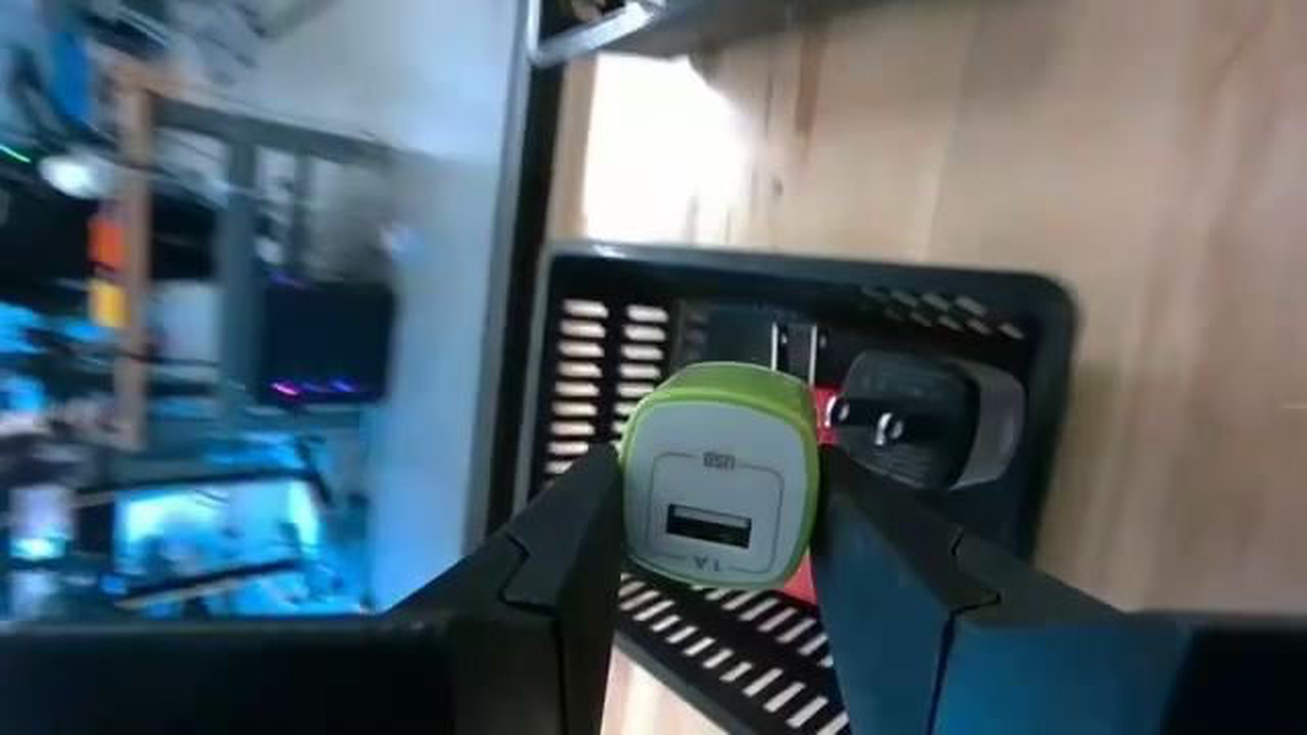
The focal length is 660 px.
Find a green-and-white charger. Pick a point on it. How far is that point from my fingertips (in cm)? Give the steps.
Where the fingertips would meet: at (718, 488), depth ≈ 11.0 cm
Green-and-white charger: at (719, 484), depth ≈ 9.3 cm
Forward = object depth - fingertip depth = 9.3 - 11.0 = -1.7 cm
Right of the fingertips ≈ -0.1 cm
Down from the fingertips ≈ -0.3 cm
Total distance = √(forward² + right² + down²) = √((-1.7)² + (-0.1)² + (-0.3)²) = 1.7 cm
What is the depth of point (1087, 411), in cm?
14.6
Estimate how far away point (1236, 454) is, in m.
0.127
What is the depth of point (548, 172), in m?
0.302
